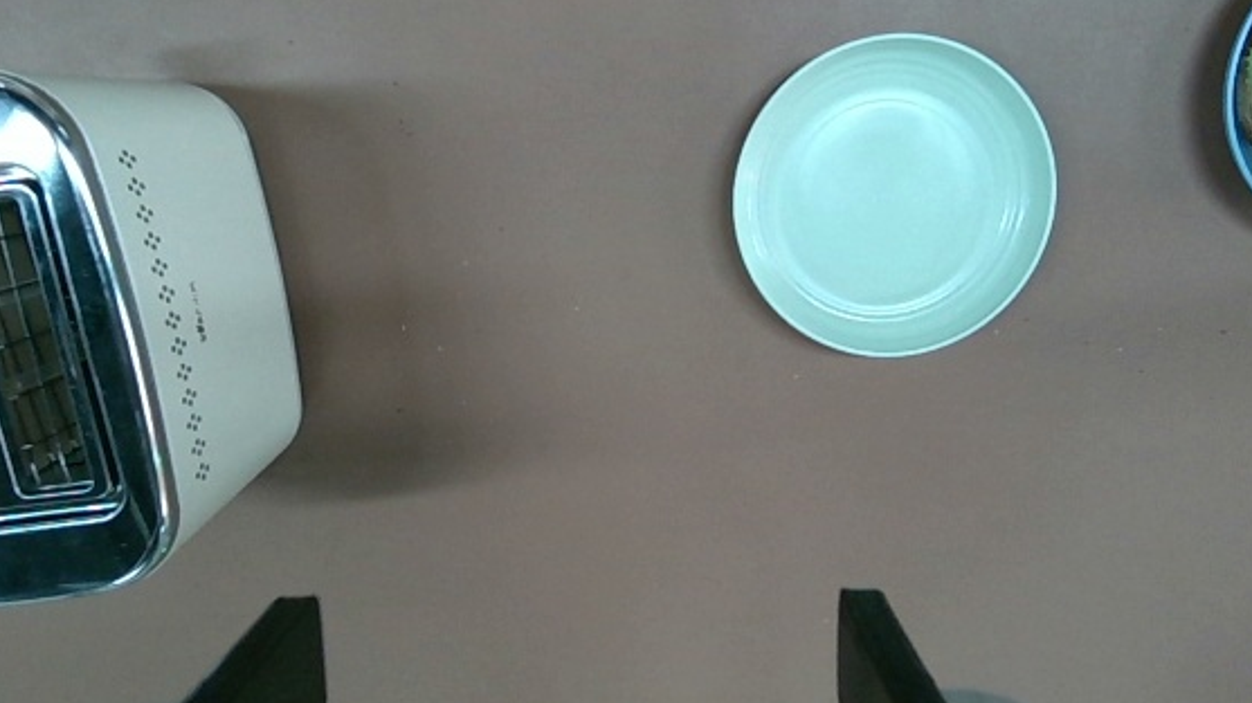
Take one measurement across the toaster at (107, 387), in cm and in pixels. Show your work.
True span ≈ 24.6 cm
Edge pixels: (107, 81), (107, 587)
Span in pixels = 587 - 81 = 506 px
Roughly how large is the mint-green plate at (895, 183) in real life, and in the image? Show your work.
True span ≈ 20.0 cm
Edge pixels: (894, 34), (894, 355)
Span in pixels = 355 - 34 = 321 px
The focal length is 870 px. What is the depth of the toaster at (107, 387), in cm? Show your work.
Distance from the camera = focal length × true span / span in pixels = 870 × 24.6 / 506 = 42.3 cm
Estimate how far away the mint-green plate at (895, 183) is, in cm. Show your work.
Distance from the camera = focal length × true span / span in pixels = 870 × 20.0 / 321 = 54.2 cm
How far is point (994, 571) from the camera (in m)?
0.608
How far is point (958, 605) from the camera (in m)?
0.612
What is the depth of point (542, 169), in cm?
55.4
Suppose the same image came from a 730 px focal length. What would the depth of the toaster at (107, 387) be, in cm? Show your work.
Distance from the camera = focal length × true span / span in pixels = 730 × 24.6 / 506 = 35.5 cm
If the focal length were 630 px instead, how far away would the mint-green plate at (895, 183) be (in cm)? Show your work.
Distance from the camera = focal length × true span / span in pixels = 630 × 20.0 / 321 = 39.3 cm
